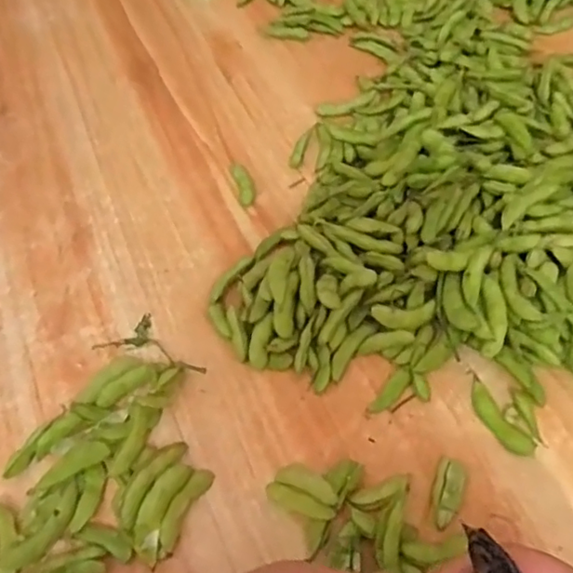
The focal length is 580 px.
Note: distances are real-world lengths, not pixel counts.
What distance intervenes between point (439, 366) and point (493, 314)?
0.05 metres

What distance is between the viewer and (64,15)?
0.67 meters

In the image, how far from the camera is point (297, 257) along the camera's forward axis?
40.9 centimetres

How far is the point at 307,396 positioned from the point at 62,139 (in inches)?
14.03

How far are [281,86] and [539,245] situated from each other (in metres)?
0.30

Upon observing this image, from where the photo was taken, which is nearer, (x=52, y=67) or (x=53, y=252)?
(x=53, y=252)

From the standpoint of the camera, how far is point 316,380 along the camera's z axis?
395mm

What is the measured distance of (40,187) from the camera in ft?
1.70

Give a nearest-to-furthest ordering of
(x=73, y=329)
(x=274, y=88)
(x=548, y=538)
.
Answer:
(x=548, y=538) < (x=73, y=329) < (x=274, y=88)

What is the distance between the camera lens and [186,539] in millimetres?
349

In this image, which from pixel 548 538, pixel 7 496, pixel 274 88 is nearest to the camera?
pixel 548 538

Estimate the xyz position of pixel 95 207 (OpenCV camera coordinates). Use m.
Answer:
(-0.164, -0.068, 0.499)

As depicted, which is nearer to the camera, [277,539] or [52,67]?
[277,539]

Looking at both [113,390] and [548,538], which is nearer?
[548,538]

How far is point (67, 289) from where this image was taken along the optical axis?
1.495 feet

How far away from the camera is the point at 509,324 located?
38.0 cm

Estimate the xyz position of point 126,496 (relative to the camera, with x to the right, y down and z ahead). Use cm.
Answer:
(-9.7, 12.6, 35.2)

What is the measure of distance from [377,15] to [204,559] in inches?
21.04

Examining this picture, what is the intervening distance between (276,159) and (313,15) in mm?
201

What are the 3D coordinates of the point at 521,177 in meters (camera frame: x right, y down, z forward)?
(0.178, -0.083, 0.437)

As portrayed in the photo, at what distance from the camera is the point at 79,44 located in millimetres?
637

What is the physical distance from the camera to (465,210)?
1.402 feet

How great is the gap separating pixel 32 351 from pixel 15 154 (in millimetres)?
217
